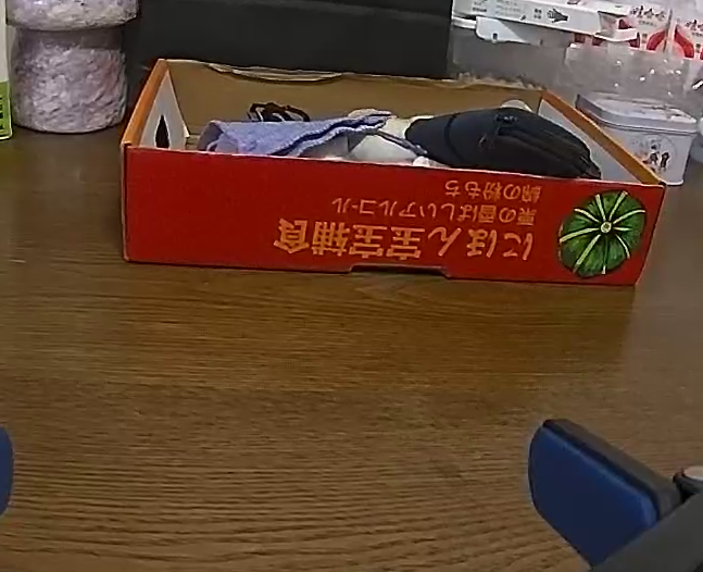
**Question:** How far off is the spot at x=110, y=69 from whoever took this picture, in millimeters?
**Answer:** 644mm.

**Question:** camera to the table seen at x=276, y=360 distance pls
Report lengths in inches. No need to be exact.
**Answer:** 15in.

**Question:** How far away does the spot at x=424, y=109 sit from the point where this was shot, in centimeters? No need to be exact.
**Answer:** 66cm.

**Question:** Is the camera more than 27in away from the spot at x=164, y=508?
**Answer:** No.

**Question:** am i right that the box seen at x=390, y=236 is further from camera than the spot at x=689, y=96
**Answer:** No.

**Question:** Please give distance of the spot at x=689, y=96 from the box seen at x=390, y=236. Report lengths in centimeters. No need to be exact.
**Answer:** 47cm.

